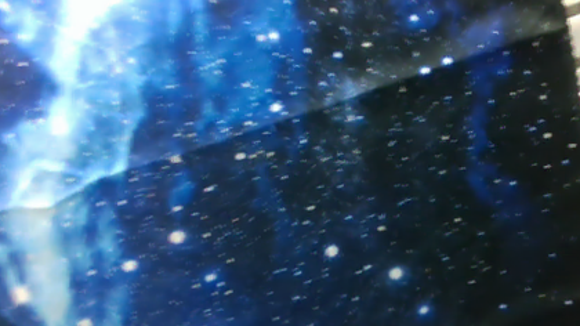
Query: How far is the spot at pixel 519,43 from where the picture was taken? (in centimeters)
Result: 48.7 cm
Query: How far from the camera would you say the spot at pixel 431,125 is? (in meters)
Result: 0.492 m
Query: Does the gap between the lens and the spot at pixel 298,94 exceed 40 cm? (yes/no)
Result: yes
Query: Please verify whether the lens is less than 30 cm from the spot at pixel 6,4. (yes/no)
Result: no
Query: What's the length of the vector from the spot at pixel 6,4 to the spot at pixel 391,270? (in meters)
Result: 0.349 m
